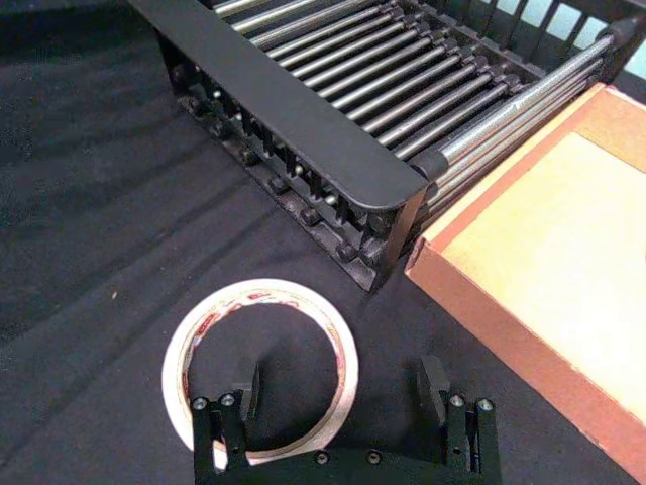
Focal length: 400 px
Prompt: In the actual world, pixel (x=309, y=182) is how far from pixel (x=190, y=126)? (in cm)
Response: 11.6

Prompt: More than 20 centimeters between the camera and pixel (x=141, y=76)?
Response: Yes.

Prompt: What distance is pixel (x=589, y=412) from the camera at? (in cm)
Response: 17.8

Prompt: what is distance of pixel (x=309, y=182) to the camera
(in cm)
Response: 24.1

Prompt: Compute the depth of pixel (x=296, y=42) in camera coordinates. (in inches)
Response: 13.2

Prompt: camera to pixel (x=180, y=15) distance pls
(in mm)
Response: 216

